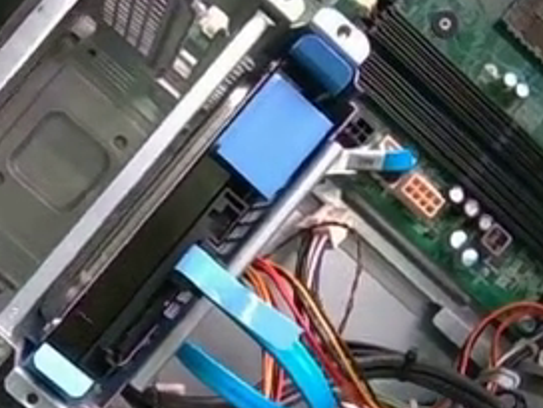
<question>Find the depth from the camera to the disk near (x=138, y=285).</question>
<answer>20.6 centimetres</answer>
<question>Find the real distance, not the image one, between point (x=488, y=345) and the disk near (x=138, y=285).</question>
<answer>22.1 centimetres</answer>
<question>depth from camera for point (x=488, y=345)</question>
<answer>37.8 centimetres</answer>
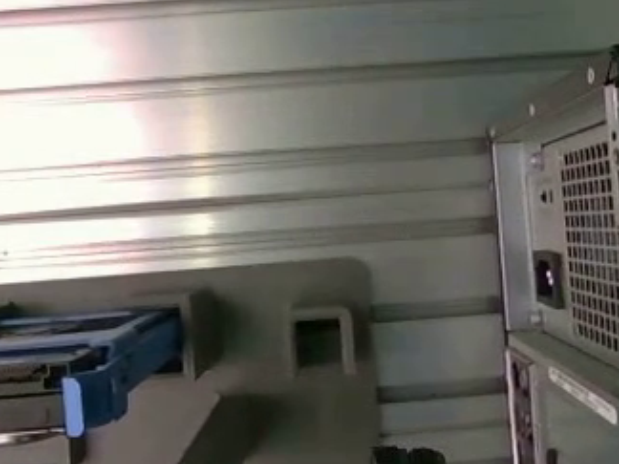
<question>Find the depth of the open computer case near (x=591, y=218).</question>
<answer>27.3 centimetres</answer>
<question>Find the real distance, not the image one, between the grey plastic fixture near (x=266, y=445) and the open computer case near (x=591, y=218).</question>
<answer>19.2 centimetres</answer>
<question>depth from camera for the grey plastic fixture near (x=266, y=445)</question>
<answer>37.2 centimetres</answer>
